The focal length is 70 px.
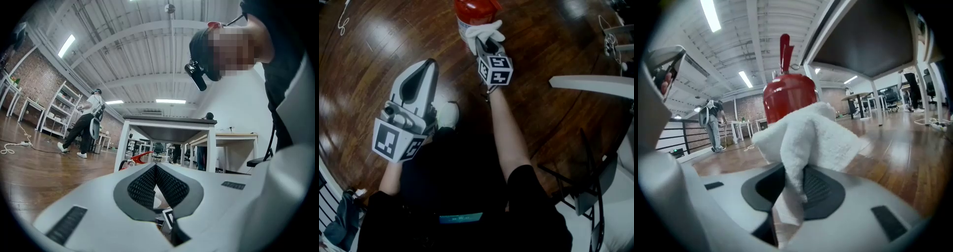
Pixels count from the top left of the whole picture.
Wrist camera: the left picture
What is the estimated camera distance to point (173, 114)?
488.1cm

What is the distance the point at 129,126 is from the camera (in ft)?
2.021

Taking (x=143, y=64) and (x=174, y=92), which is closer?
(x=143, y=64)

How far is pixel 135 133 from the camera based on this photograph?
20.212 feet

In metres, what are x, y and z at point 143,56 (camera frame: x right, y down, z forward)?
(-0.408, -2.042, 1.745)

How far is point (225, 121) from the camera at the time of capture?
162.5 cm

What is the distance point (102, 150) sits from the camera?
2.680m

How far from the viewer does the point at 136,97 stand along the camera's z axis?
3766 mm

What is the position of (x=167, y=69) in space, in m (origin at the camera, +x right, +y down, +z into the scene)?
(0.331, -1.826, 2.111)

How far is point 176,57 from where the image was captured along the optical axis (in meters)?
1.682

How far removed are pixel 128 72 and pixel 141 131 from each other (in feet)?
8.315

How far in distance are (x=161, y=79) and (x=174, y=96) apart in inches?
52.03

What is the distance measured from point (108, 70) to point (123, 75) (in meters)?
0.631

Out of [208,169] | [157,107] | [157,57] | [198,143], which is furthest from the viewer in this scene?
[157,107]

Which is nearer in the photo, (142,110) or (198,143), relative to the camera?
(198,143)

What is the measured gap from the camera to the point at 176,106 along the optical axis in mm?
3798

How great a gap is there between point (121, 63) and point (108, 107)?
3079mm
